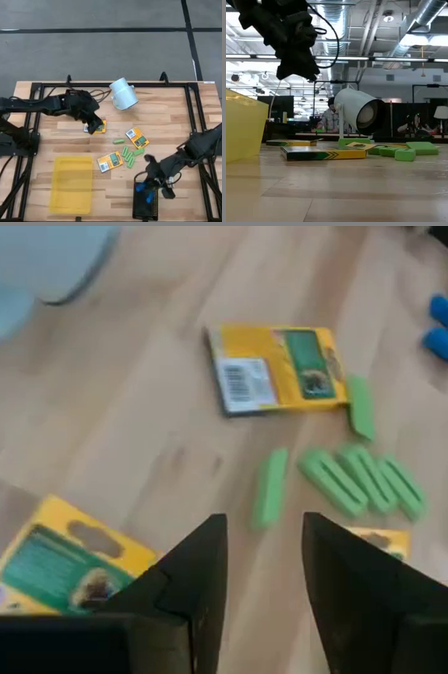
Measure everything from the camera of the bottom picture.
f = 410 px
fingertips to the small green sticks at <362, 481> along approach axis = 0.193 m
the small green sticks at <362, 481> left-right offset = right by 0.089 m
